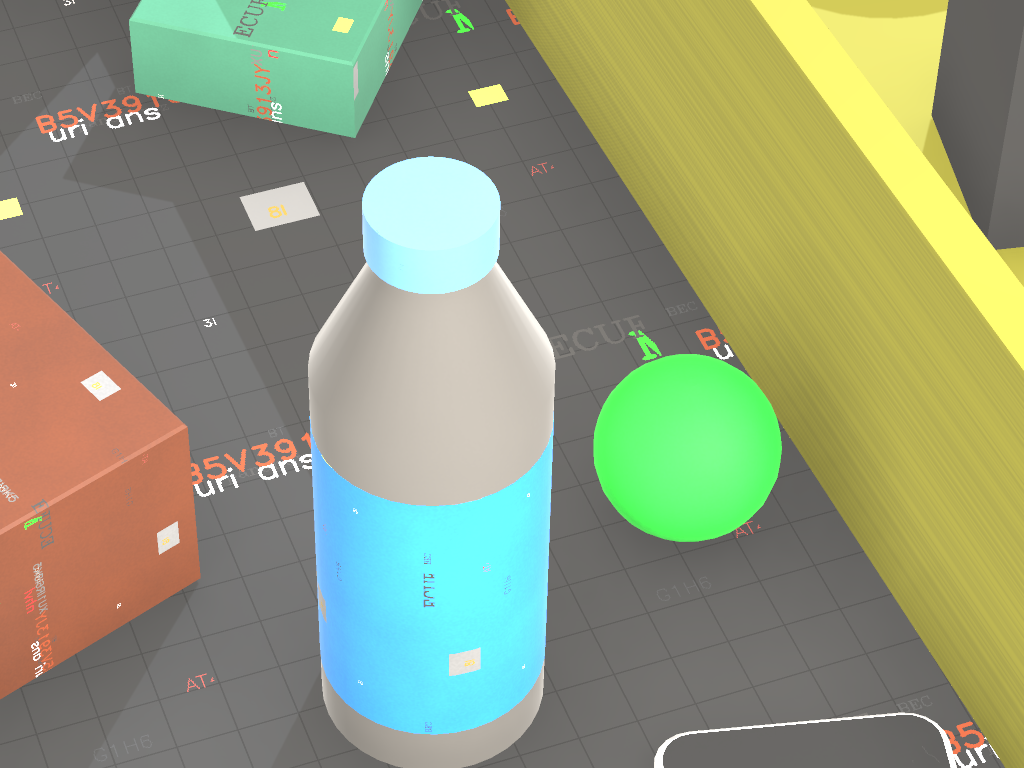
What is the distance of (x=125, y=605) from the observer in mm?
800

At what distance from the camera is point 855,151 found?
2.499 ft

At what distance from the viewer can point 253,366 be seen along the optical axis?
871 millimetres

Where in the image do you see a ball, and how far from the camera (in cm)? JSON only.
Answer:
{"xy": [687, 448], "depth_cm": 79.4}

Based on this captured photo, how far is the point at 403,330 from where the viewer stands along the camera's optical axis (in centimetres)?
68.2

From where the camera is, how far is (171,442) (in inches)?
30.46

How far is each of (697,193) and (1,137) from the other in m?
0.216

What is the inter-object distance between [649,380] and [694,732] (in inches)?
3.67

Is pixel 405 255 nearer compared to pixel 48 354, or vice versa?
pixel 405 255

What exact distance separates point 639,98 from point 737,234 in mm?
65

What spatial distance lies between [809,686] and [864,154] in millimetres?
139

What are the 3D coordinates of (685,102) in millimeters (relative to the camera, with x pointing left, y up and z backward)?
(-48, 78, -861)

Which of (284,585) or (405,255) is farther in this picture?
(284,585)

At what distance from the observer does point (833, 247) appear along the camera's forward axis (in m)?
0.791

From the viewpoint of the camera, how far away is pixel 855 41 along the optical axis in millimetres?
969

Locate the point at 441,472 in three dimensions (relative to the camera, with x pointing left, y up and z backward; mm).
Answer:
(16, -20, -696)

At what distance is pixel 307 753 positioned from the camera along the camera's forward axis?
778 mm

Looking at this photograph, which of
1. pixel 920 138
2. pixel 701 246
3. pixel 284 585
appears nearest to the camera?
pixel 284 585
